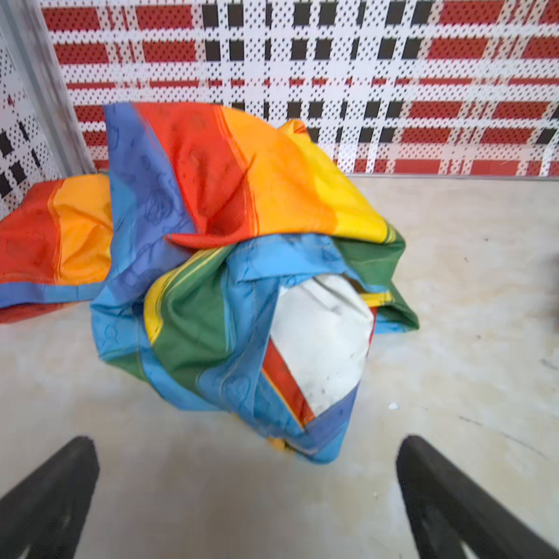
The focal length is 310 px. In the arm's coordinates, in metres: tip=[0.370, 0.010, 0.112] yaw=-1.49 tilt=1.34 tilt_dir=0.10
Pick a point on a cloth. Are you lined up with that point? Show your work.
Cloth: at (228, 232)
Going straight down, the gripper lands at: (253, 549)
Error right in the image ≈ -0.009 m
Error up in the image ≈ 0.125 m
Image right, in the arm's axes = (cos(yaw), sin(yaw)) = (cos(-1.49), sin(-1.49)) = (0.081, -0.997)
Image up, in the arm's axes = (-sin(yaw), cos(yaw)) = (0.997, 0.081)
Move = error right × image right + error up × image up = -0.009 × (0.081, -0.997) + 0.125 × (0.997, 0.081) = (0.124, 0.019) m
New position = tip + move = (0.370, 0.010) + (0.124, 0.019) = (0.494, 0.029) m
Length of the move = √(0.124² + 0.019²) = 0.125 m
Lined up (within 0.02 m)? 0.125 ≥ 0.02, so no
